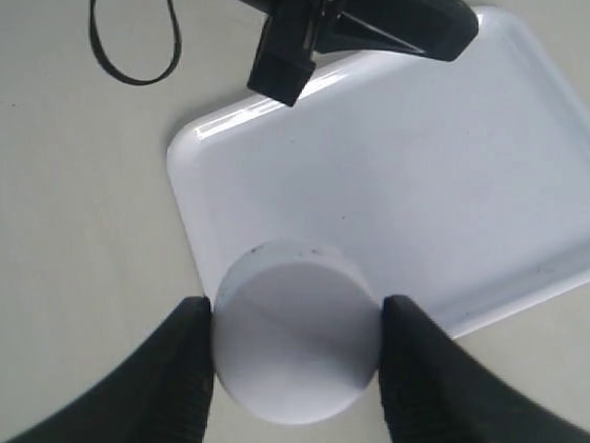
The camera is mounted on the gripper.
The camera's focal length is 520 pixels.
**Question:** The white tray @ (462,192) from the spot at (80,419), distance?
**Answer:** I get 297 mm.

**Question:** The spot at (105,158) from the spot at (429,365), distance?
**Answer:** I get 338 mm.

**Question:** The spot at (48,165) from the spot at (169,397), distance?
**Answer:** I get 343 mm.

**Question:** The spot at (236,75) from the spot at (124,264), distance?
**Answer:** I get 161 mm.

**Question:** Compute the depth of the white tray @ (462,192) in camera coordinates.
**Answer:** Roughly 333 mm from the viewpoint.

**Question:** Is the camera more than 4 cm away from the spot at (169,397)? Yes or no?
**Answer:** yes

